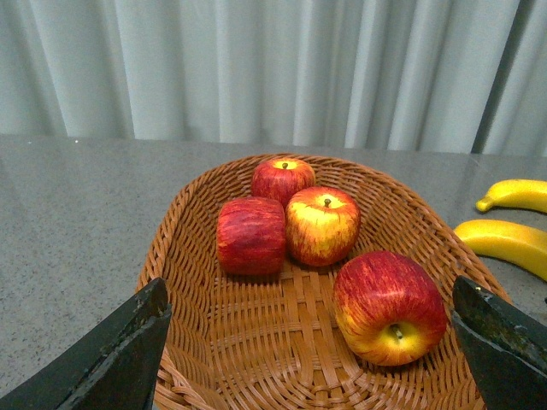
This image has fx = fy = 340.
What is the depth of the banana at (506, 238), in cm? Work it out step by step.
Actual size ≈ 4.0 cm
Edge pixels: (499, 258), (512, 223)
Apparent size = sqrt((512 - 499)^2 + (258 - 223)^2) = 37 px
Depth = focal length * actual size / apparent size = 340 * 4.0 / 37 = 36.8 cm
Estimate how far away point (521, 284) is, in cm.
33.0
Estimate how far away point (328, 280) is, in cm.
31.0
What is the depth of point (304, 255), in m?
0.302
